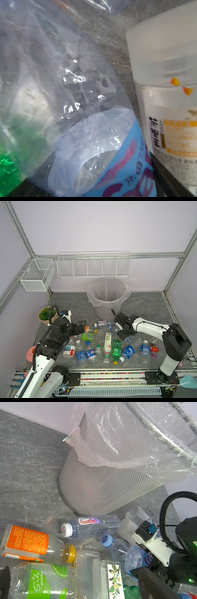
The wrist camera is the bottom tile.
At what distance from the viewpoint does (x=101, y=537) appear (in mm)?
416

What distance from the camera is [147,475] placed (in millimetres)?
250

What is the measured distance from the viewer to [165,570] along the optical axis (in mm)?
317

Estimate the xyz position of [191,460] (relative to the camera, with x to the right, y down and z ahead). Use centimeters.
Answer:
(12.2, -5.0, 21.0)

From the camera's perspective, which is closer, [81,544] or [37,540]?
[37,540]

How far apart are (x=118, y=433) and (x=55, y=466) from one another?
0.947 feet

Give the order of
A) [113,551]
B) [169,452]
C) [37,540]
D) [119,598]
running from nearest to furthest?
[169,452]
[37,540]
[119,598]
[113,551]

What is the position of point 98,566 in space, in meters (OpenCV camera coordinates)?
(-0.002, 0.140, 0.300)

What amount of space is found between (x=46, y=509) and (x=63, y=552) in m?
0.122

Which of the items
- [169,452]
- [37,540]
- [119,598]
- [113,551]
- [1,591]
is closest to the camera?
[1,591]

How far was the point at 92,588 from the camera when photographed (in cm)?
27.1

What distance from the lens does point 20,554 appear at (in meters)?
0.220

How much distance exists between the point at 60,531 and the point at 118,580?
17.5cm

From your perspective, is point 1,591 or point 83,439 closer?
point 1,591

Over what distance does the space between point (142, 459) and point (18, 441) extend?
1.259 feet

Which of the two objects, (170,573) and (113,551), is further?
(113,551)

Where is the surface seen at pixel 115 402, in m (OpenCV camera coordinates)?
(0.021, -0.122, 0.186)

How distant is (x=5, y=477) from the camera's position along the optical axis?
308 millimetres

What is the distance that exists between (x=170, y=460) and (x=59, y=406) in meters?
0.451

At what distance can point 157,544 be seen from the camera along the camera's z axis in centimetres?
31.7

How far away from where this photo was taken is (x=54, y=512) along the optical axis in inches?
13.95

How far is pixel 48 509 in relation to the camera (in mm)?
346

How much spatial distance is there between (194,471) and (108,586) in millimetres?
258
